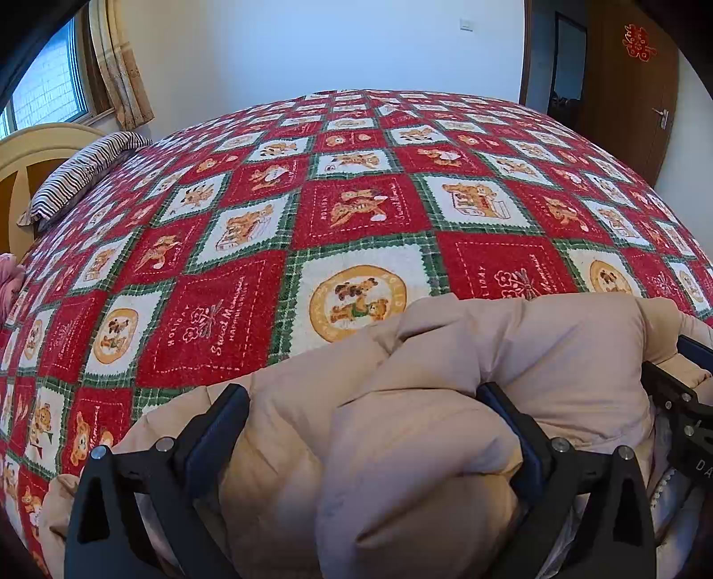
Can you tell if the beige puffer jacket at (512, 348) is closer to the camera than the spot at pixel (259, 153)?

yes

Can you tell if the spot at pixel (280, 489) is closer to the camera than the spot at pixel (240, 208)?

yes

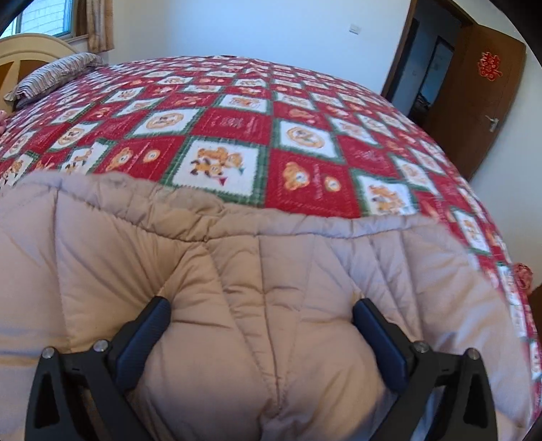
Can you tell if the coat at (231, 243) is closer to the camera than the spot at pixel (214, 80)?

yes

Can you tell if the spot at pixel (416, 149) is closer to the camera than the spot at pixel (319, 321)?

no

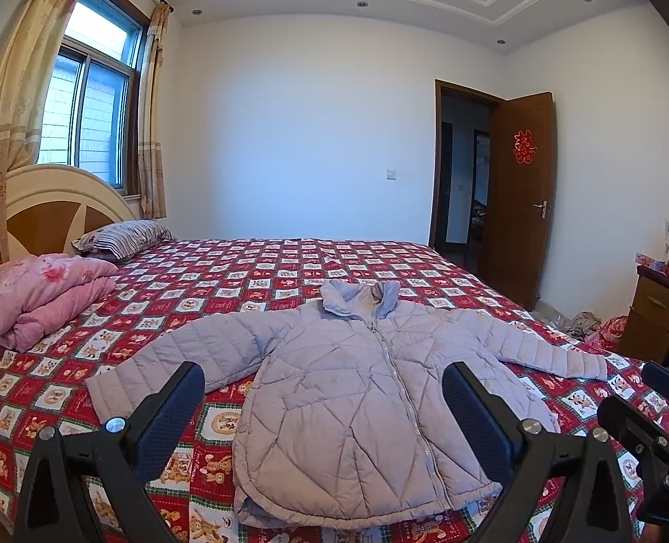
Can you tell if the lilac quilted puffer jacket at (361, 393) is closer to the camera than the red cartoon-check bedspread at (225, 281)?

yes

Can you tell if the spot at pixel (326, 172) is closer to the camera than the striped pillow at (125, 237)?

no

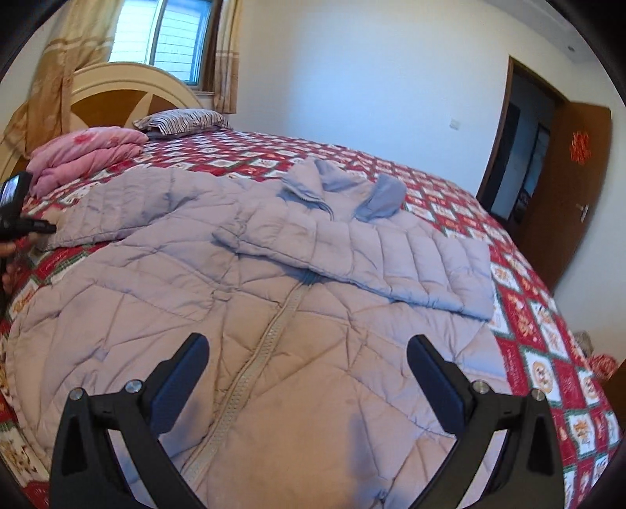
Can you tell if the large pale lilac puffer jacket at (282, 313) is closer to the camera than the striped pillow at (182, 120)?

yes

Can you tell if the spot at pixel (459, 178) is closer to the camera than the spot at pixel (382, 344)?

no

